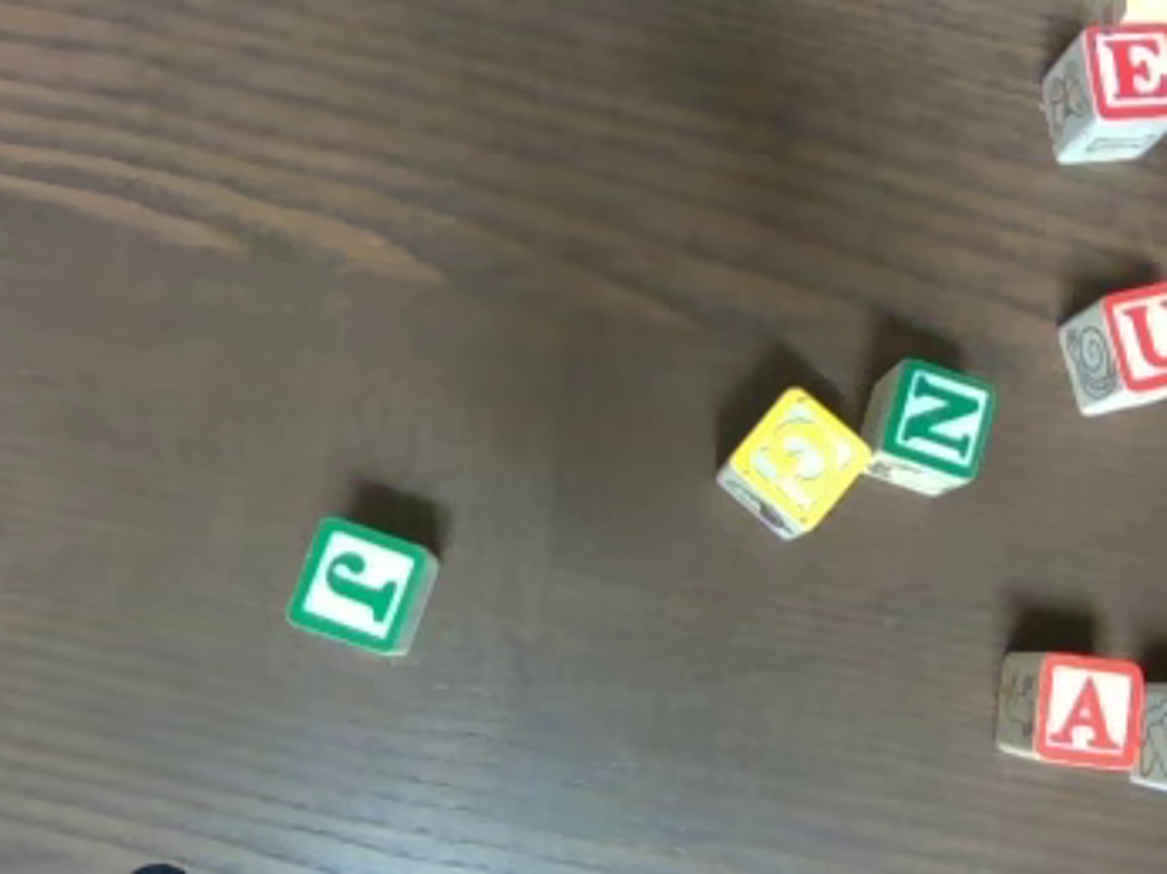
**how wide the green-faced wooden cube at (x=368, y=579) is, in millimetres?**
approximately 33 millimetres

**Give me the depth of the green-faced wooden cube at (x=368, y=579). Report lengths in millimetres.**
approximately 291 millimetres

